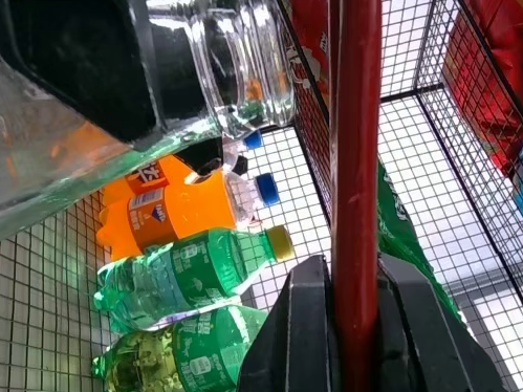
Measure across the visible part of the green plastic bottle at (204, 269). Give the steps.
True size ≈ 16.1 cm
Opposite edges: (97, 306), (291, 241)
Apparent size = √((291 - 97)² + (306 - 241)²) = 205 px
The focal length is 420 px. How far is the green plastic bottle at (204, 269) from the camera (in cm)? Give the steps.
Depth = focal length × true size / apparent size = 420 × 16.1 / 205 = 33.0 cm
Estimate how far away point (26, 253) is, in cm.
26.0
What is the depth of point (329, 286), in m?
0.082
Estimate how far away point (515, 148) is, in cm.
38.3
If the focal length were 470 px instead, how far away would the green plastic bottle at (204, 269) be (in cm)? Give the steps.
Depth = focal length × true size / apparent size = 470 × 16.1 / 205 = 36.9 cm
